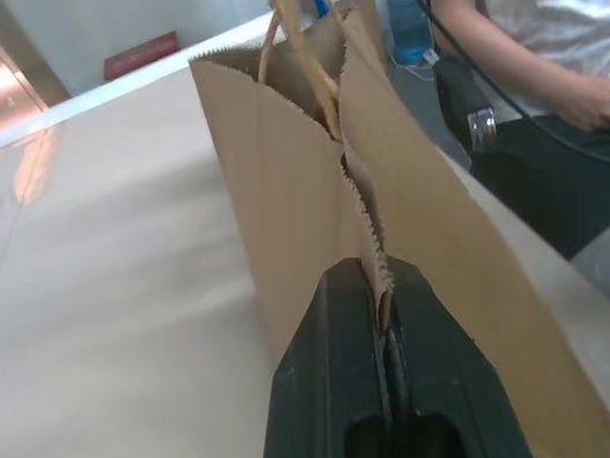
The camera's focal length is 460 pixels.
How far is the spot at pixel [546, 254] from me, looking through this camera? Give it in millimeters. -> Its depth is about 247 mm.
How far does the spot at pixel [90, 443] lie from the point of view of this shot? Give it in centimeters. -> Depth: 24.2 cm.
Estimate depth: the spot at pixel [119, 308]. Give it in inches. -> 12.5 in, roughly.
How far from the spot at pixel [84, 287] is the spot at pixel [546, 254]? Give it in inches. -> The distance is about 12.5 in.
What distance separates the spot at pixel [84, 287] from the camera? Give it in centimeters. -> It's roughly 34.9 cm from the lens.
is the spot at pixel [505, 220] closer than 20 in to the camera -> yes
